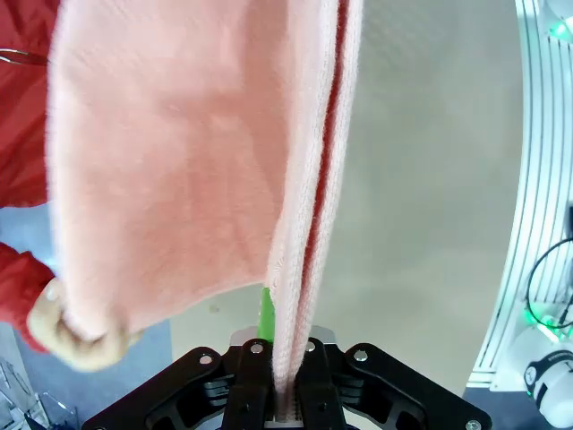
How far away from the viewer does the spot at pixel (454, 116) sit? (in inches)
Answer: about 17.1 inches
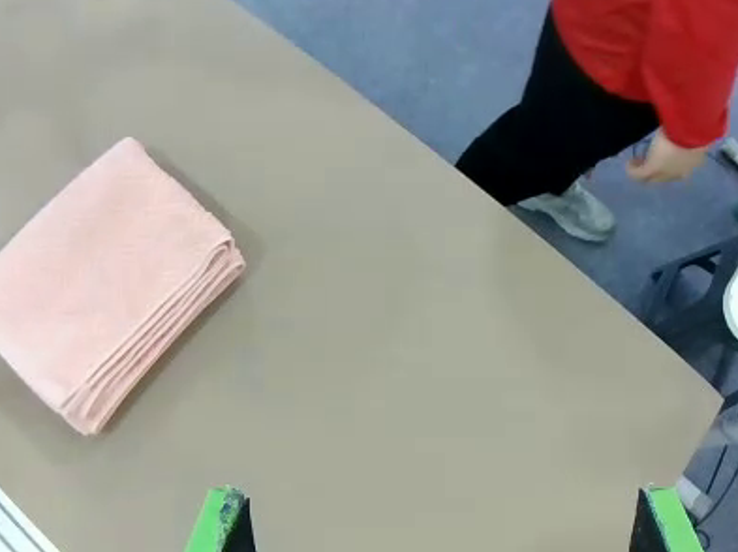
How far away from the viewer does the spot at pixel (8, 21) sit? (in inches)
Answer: about 31.5 inches
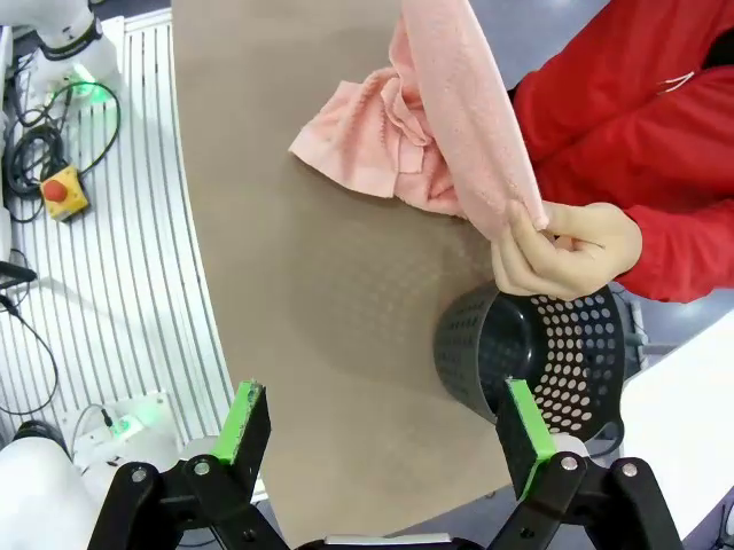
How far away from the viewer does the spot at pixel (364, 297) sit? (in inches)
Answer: about 24.4 inches
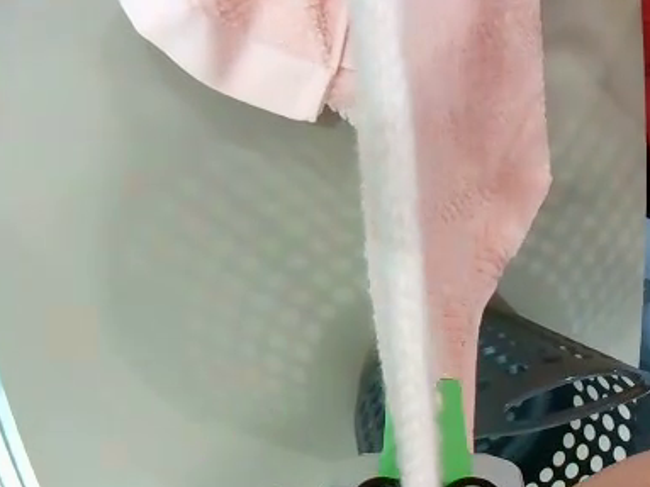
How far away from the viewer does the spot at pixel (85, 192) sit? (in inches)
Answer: about 17.7 inches
